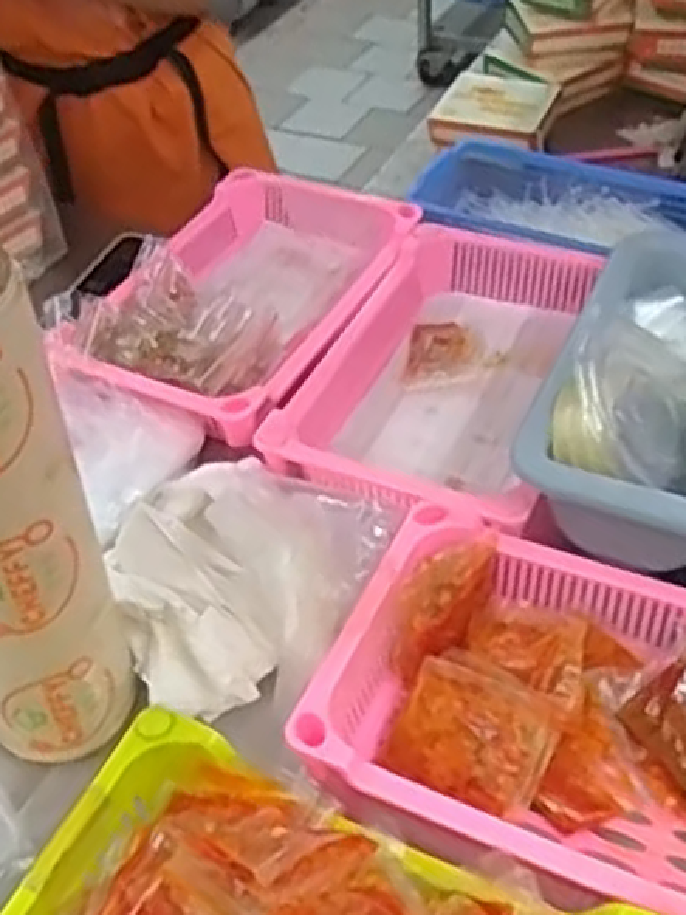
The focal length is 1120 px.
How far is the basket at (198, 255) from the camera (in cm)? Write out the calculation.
Edge pixels: (52, 359), (419, 213)
Physical size ~ 32.9 cm
Apparent size = sqrt((419 - 52)**2 + (359 - 213)**2) = 395 px
Distance = focal length * physical size / apparent size = 1120 * 32.9 / 395 = 93.3 cm
